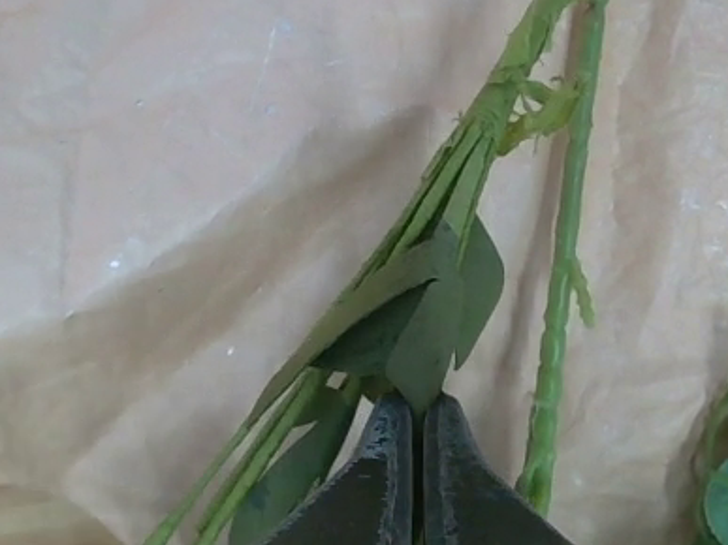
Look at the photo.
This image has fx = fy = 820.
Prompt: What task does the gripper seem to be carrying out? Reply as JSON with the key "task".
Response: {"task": "picking up or handling plant stems"}

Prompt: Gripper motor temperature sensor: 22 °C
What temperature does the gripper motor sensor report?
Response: 22 °C

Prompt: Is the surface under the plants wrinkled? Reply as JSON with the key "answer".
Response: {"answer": "yes"}

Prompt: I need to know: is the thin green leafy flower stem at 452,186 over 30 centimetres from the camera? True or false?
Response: False

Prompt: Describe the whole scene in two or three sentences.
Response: A bundle of green stems with dark green leaves lies diagonally across a wrinkled, pale pinkish-beige sheet, with a separate bumpy green stem to its right. Two dark gripper fingers reach in from the bottom, their tips right by the leaves. Part of another green object shows at the lower right edge.

